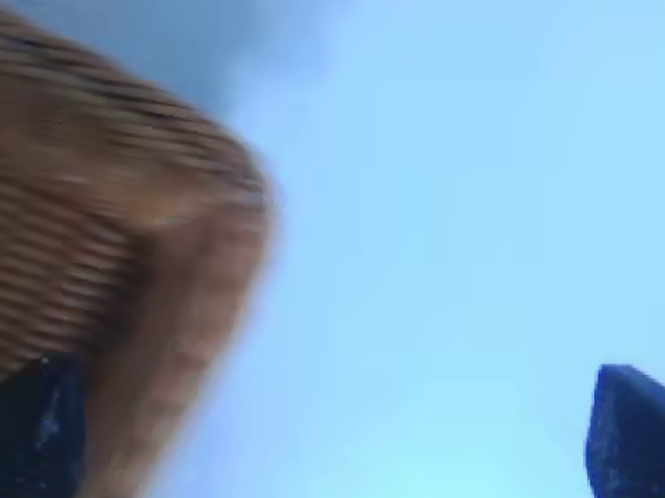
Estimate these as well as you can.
Determine whether the spot at pixel <597, 464> or the spot at pixel <551, 109> is closer to the camera.
a) the spot at pixel <551, 109>
b) the spot at pixel <597, 464>
b
Is the separation between the spot at pixel <344, 92> and the camera under 20 cm?
a) No
b) Yes
a
Find the distance between the spot at pixel <297, 495> and the camera.
a) 19 cm
b) 29 cm
b
I'd like the distance from the camera to the spot at pixel <292, 304>.
a) 47 cm
b) 28 cm
b
Say whether the spot at pixel <304, 51> is located less than 13 cm from the camera that shot this.
a) Yes
b) No
b
I'd like the distance from the camera to the spot at pixel <215, 443>.
a) 110 cm
b) 28 cm
c) 45 cm
d) 70 cm
b
